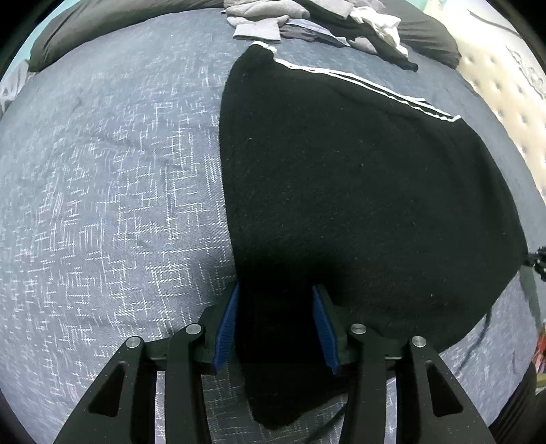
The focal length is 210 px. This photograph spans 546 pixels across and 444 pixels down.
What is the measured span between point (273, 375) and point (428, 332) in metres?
0.122

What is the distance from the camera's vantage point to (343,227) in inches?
5.15

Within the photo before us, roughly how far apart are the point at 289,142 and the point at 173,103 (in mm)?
117

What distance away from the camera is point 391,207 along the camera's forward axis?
0.466 feet

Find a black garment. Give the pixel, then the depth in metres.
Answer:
(358, 191), 0.140 metres

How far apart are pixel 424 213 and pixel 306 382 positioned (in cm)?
15.8

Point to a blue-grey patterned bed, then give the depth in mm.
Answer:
(113, 191), 114 mm

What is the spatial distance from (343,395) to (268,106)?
0.724 feet

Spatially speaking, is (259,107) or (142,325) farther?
(259,107)

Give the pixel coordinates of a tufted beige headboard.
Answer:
(504, 89)

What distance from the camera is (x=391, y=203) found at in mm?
143

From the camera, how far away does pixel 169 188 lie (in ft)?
0.404

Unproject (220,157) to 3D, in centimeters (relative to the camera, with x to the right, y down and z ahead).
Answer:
(-3.7, -5.3, 13.6)

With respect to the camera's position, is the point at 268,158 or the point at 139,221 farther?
the point at 268,158

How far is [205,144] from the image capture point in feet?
0.456

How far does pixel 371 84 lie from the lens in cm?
19.4

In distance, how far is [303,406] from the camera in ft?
0.319

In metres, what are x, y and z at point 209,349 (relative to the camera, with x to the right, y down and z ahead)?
(-0.024, 0.042, 0.066)

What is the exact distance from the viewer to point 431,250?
0.138 m

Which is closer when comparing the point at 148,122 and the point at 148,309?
the point at 148,309
